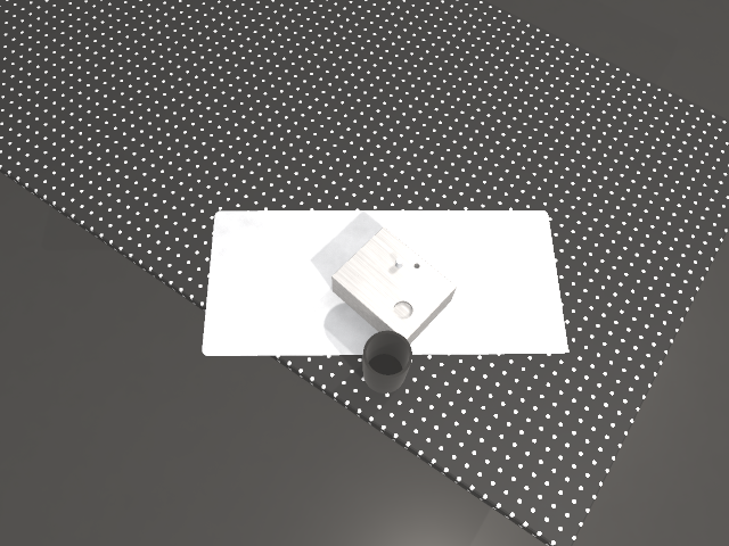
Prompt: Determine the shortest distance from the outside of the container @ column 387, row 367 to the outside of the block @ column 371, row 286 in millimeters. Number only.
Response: 7

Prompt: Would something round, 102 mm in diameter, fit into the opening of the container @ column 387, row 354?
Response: no

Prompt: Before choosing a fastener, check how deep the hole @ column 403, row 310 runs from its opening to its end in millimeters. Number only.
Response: 6

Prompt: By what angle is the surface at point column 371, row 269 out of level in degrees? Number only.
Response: 0

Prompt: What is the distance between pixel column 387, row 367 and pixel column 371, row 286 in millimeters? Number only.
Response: 107

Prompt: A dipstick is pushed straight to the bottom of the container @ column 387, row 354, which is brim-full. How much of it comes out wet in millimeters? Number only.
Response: 80

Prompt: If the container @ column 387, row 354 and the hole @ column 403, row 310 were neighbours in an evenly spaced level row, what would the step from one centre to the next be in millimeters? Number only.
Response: 70

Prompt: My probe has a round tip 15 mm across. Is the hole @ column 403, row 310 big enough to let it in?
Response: yes

